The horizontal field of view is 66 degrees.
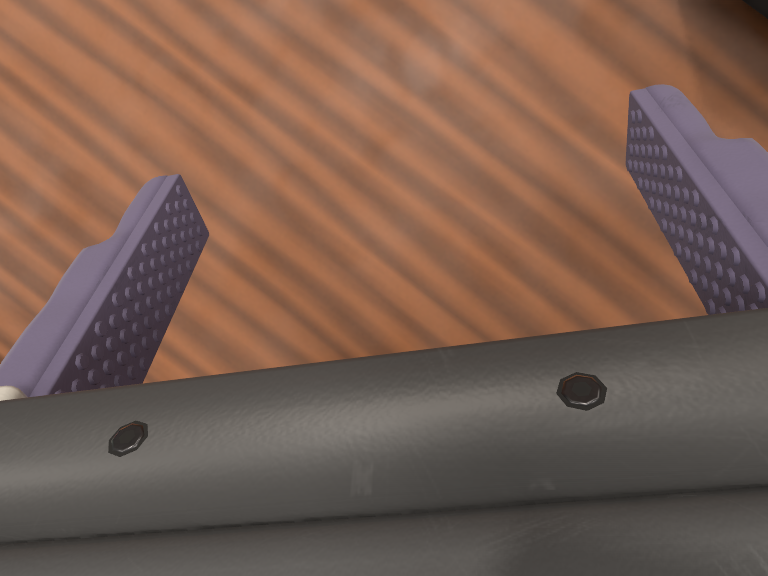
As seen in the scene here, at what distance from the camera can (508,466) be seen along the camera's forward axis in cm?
5.5

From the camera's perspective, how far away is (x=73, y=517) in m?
0.061

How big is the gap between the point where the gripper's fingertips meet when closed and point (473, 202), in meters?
0.102

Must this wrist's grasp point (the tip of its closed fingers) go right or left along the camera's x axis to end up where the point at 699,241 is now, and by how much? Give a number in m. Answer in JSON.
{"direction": "right", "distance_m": 0.052}

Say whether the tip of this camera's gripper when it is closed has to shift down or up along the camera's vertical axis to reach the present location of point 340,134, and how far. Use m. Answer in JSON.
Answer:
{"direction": "up", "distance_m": 0.035}

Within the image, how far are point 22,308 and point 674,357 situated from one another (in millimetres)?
303

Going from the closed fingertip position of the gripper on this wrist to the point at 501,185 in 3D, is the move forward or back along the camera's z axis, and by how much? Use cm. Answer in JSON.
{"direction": "forward", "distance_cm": 9.4}

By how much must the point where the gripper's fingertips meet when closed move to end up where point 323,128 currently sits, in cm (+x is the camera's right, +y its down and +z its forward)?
(-2.9, -3.7, 9.9)

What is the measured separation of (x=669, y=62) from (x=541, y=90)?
0.049 m

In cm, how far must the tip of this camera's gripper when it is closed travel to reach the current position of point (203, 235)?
5.6

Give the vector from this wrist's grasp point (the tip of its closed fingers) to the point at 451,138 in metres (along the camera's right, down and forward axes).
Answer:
(0.024, -0.031, 0.093)

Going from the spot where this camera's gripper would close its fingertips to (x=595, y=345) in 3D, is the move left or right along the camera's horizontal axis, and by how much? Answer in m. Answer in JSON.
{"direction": "right", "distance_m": 0.019}

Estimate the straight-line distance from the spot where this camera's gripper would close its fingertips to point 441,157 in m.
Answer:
0.100

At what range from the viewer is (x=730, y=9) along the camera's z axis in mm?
220

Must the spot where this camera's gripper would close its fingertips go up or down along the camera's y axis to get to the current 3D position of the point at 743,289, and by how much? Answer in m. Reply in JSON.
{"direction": "down", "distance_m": 0.030}

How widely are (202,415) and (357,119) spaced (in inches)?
7.80

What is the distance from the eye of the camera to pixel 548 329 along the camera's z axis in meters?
0.252

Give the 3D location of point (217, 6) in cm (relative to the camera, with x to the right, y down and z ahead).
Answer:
(-7.0, -11.8, 24.5)

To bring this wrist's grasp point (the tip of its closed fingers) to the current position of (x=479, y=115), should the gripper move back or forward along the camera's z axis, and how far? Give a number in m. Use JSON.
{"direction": "forward", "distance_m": 0.090}

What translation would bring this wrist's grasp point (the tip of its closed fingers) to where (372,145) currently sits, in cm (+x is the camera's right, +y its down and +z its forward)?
(-0.8, -3.0, 9.8)
